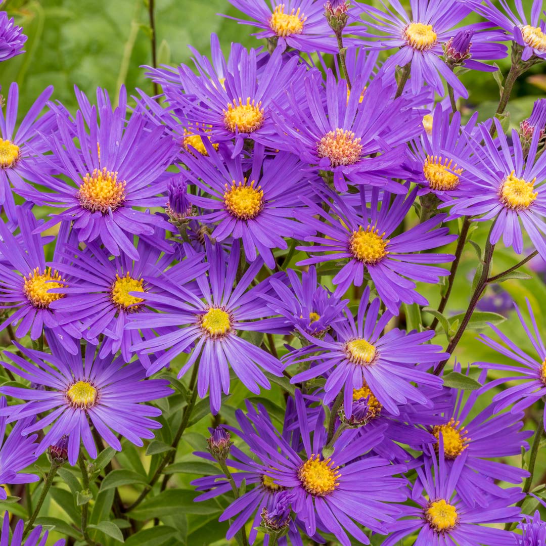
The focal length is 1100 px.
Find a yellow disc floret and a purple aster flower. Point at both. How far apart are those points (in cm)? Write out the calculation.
Yellow disc floret: at (101, 191), depth ≈ 30.2 cm
Purple aster flower: at (106, 173), depth ≈ 31.0 cm
Difference in the image plane ≈ 0.6 cm
Depth difference = 31.0 - 30.2 = 0.8 cm
Straight-line distance = sqrt(difference in the image plane^2 + depth difference^2) = sqrt(0.6^2 + 0.8^2) = 1.0 cm
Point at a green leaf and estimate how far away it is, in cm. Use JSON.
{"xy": [121, 479], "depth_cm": 32.1}
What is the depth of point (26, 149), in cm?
34.1
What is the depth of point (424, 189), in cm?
30.4
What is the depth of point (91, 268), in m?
0.298
